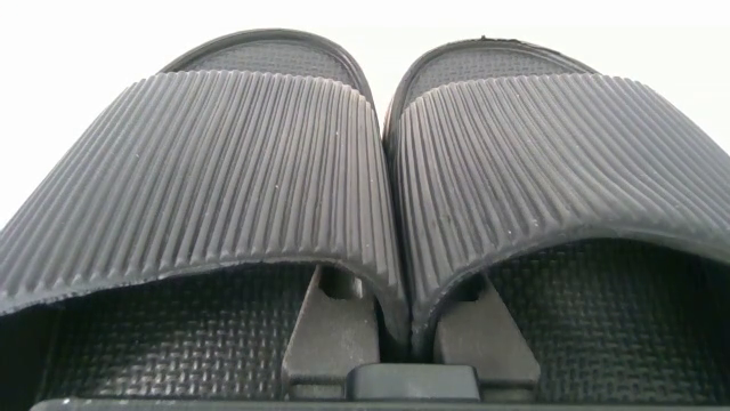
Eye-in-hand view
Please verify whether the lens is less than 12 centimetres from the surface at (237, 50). No
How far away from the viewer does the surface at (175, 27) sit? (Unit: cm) It's roughly 32.7 centimetres from the lens.
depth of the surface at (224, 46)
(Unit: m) The surface at (224, 46) sits about 0.151 metres away.
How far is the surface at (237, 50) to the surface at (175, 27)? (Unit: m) About 0.232 metres, straight-line.
